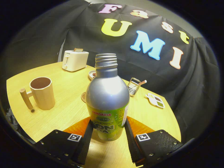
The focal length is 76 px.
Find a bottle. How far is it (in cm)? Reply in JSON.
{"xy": [107, 98], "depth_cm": 8.0}
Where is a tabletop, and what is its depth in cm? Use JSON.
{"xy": [67, 116], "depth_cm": 20.6}
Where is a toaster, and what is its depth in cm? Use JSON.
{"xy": [74, 60], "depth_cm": 46.0}
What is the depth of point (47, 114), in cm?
18.2
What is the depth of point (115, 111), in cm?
8.5
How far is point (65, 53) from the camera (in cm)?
42.3
